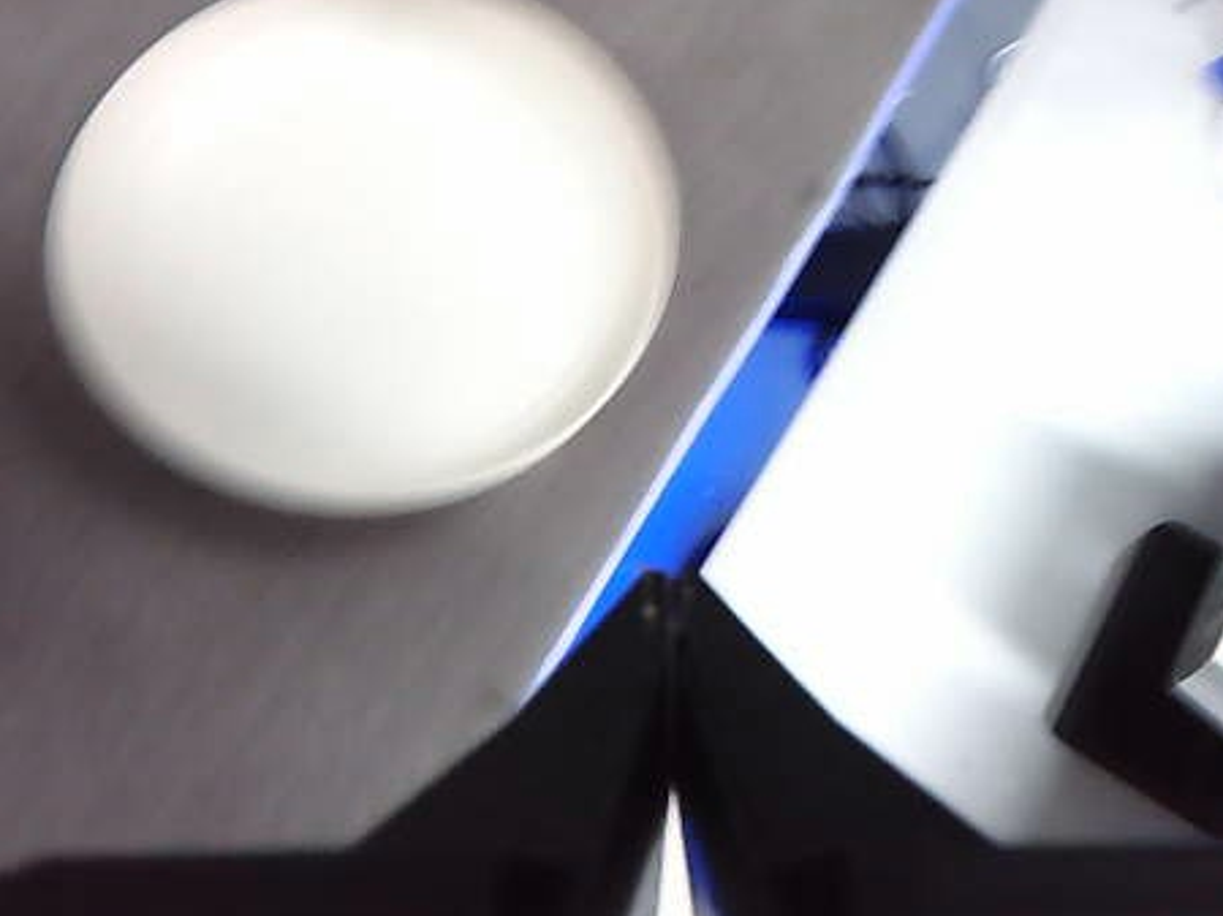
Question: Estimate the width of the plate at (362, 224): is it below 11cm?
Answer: no

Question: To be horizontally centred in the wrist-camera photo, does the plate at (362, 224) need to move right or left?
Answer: right

